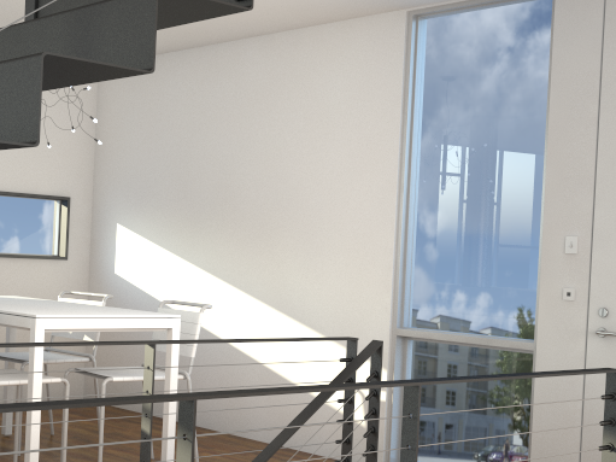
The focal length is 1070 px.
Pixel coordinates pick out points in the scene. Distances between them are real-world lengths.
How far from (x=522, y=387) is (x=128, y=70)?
3.13 m

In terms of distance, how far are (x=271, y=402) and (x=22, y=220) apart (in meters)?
2.16

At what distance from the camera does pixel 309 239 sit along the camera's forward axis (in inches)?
218

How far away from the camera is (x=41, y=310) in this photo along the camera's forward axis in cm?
428

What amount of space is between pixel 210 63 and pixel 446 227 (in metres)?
1.93

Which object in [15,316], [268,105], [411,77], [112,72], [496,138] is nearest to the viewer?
[112,72]

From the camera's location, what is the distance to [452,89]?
16.5 feet

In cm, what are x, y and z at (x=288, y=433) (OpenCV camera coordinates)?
(-6, 68, 354)

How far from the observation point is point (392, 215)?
5156mm

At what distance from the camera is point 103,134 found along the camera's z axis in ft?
22.7

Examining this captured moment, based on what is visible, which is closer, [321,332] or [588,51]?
[588,51]

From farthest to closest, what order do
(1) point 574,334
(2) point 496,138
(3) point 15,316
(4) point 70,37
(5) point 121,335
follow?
1. (5) point 121,335
2. (2) point 496,138
3. (1) point 574,334
4. (3) point 15,316
5. (4) point 70,37

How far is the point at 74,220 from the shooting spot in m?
6.87

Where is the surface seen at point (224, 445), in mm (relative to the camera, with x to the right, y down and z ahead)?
(-433, 1120, 5519)

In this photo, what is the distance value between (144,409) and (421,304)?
2085mm

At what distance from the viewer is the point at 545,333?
4.53 metres

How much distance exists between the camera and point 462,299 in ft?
16.2

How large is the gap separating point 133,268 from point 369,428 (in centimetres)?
309

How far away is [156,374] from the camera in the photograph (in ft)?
15.4

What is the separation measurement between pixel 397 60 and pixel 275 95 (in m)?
0.84

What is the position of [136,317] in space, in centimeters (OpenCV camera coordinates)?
(-71, 36, 436)

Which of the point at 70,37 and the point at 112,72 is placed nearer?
the point at 112,72

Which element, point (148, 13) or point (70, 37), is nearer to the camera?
point (148, 13)
